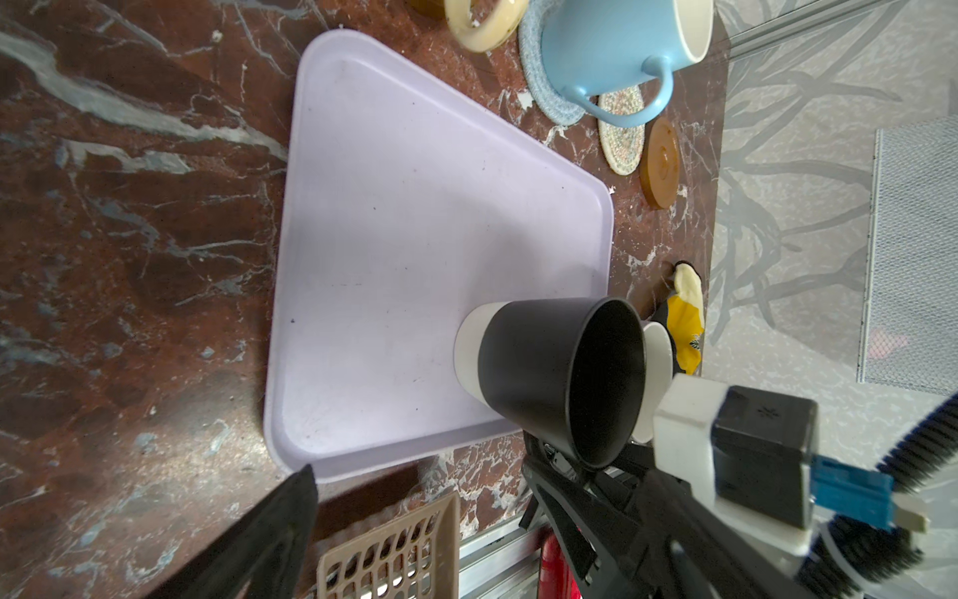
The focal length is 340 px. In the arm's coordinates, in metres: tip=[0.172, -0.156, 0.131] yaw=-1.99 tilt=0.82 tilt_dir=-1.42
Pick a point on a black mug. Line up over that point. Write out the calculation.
Black mug: pixel (550, 358)
Spot straight below the gripper: (324, 387)
Gap right in the image: about 0.084 m
Gap up in the image: about 0.016 m
Image right, in the arm's axes = (cos(yaw), sin(yaw)) = (cos(-1.99), sin(-1.99)) = (-0.407, -0.913)
Image up, in the arm's axes = (-sin(yaw), cos(yaw)) = (0.913, -0.407)
Move = gap right * image right + gap up * image up = 0.084 * (-0.407, -0.913) + 0.016 * (0.913, -0.407) = (-0.020, -0.083) m
New position = tip + move = (0.172, -0.156) + (-0.020, -0.083) = (0.152, -0.239) m
Distance to move = sqrt((-0.020)^2 + (-0.083)^2) = 0.085 m
Lined up before the move (within 0.02 m)? 0.085 >= 0.02, so no
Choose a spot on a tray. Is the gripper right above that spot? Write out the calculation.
Tray: pixel (440, 217)
Spot straight below the gripper: (324, 387)
Gap right in the image: about 0.078 m
Gap up in the image: about 0.094 m
Image right, in the arm's axes = (cos(yaw), sin(yaw)) = (cos(-1.99), sin(-1.99)) = (-0.407, -0.913)
Image up, in the arm's axes = (-sin(yaw), cos(yaw)) = (0.913, -0.407)
Move = gap right * image right + gap up * image up = 0.078 * (-0.407, -0.913) + 0.094 * (0.913, -0.407) = (0.054, -0.109) m
New position = tip + move = (0.172, -0.156) + (0.054, -0.109) = (0.226, -0.265) m
Distance to move = sqrt(0.054^2 + (-0.109)^2) = 0.122 m
Lined up (within 0.02 m)? 0.122 >= 0.02, so no
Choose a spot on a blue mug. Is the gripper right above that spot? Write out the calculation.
Blue mug: pixel (613, 44)
Spot straight below the gripper: (324, 387)
Gap right in the image: about 0.177 m
Gap up in the image: about 0.208 m
Image right, in the arm's axes = (cos(yaw), sin(yaw)) = (cos(-1.99), sin(-1.99)) = (-0.407, -0.913)
Image up, in the arm's axes = (-sin(yaw), cos(yaw)) = (0.913, -0.407)
Move = gap right * image right + gap up * image up = 0.177 * (-0.407, -0.913) + 0.208 * (0.913, -0.407) = (0.118, -0.246) m
New position = tip + move = (0.172, -0.156) + (0.118, -0.246) = (0.290, -0.402) m
Distance to move = sqrt(0.118^2 + (-0.246)^2) = 0.273 m
Lined up (within 0.02 m)? 0.273 >= 0.02, so no
